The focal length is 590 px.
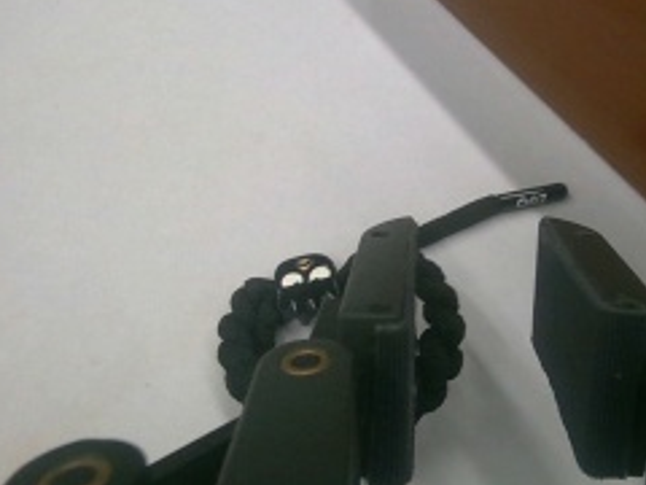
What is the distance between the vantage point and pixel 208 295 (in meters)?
0.146

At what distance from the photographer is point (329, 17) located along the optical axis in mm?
187

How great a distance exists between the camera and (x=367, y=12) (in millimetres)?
185

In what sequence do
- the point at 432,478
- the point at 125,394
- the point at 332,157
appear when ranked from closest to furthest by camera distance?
the point at 432,478 < the point at 125,394 < the point at 332,157

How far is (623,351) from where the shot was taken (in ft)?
0.213

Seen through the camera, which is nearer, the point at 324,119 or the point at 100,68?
the point at 324,119

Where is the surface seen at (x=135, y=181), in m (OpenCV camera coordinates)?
(-0.049, -0.016, 0.167)

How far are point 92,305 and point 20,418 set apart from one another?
0.028 meters

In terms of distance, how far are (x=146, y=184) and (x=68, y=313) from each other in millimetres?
38

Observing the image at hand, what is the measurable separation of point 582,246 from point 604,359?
20 mm

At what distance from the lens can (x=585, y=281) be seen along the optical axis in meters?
0.071

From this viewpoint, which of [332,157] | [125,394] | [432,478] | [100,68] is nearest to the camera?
[432,478]

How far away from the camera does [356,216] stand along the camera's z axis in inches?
5.86

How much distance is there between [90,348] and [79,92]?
8.4 cm

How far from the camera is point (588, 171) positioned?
14.3 centimetres

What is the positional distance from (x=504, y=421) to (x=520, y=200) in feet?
0.178

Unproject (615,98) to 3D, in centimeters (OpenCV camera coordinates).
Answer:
(6.8, -3.3, 12.6)

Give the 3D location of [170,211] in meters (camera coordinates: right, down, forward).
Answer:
(-0.038, -0.008, 0.160)

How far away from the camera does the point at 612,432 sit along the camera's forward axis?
0.220 feet

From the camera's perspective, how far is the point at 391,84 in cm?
16.9

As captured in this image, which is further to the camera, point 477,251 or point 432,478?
point 477,251

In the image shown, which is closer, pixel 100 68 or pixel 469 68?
pixel 469 68

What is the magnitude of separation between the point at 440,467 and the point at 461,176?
0.235 ft
